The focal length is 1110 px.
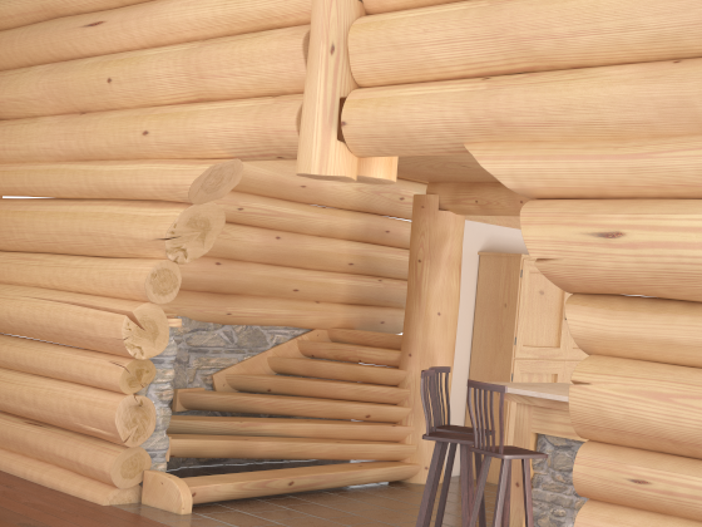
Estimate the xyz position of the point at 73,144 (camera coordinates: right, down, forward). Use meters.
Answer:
(-2.34, -1.00, 9.81)

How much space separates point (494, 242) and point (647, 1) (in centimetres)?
646

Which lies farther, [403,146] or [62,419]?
[62,419]

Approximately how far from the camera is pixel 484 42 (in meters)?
6.47

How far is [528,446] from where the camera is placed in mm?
8029

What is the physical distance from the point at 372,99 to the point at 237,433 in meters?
4.40

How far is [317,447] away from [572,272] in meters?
5.09

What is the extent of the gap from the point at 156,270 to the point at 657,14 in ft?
15.6

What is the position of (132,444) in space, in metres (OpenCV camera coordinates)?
(-1.73, 1.44, 8.99)

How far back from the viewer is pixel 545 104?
6.06 m

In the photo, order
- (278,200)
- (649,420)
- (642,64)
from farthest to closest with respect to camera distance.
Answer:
(278,200) → (642,64) → (649,420)

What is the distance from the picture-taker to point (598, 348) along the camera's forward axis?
5816mm

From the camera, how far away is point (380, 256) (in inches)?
491

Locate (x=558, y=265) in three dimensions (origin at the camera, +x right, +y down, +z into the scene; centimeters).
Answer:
(111, 1, 587)

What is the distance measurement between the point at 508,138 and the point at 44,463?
18.1 feet

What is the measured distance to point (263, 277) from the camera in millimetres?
11388

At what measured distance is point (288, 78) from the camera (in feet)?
25.7

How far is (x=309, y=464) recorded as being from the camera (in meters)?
11.8

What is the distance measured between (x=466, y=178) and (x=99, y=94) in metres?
3.42

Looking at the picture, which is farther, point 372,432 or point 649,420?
point 372,432

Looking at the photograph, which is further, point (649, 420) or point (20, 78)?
point (20, 78)

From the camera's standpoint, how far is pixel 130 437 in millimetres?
8981

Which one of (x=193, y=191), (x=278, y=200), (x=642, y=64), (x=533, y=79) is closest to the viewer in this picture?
(x=642, y=64)
